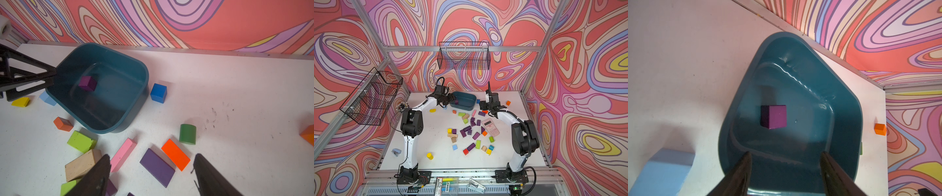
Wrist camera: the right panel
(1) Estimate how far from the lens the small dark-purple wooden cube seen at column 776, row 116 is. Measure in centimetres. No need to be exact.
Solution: 15 cm
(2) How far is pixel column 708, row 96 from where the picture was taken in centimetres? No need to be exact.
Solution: 13 cm
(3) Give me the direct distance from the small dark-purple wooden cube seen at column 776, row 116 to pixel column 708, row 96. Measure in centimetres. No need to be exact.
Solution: 9 cm
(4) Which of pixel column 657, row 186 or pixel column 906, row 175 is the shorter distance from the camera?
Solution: Pixel column 657, row 186
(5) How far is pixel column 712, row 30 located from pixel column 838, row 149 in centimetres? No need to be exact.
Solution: 29 cm
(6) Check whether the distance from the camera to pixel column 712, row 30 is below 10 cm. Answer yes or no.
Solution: No
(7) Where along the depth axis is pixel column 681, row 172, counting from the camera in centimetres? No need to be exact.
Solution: 10 cm
